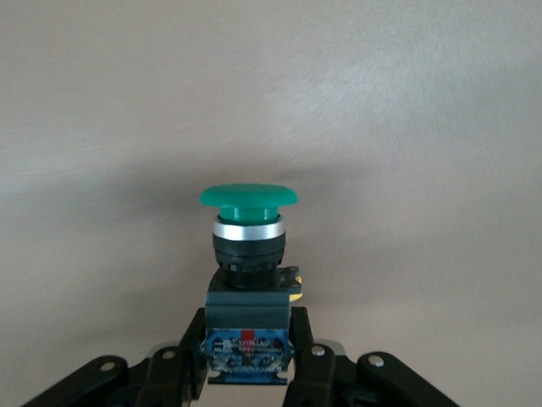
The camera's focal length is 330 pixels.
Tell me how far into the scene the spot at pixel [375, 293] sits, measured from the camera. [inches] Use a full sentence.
In this image, the depth of the spot at pixel [375, 293] is roughly 7.1 in.
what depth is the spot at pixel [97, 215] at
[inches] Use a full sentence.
The spot at pixel [97, 215] sits 6.9 in from the camera.
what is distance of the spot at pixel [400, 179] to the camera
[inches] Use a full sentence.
The spot at pixel [400, 179] has a depth from the camera of 6.6 in.
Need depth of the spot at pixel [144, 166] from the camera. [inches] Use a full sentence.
In camera coordinates, the spot at pixel [144, 166] has a depth of 6.7 in.
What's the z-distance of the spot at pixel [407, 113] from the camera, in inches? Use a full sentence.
Seen from the camera, the spot at pixel [407, 113] lies at a depth of 6.4 in.
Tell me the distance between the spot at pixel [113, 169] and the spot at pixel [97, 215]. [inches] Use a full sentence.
The distance from the spot at pixel [113, 169] to the spot at pixel [97, 215] is 1.1 in.
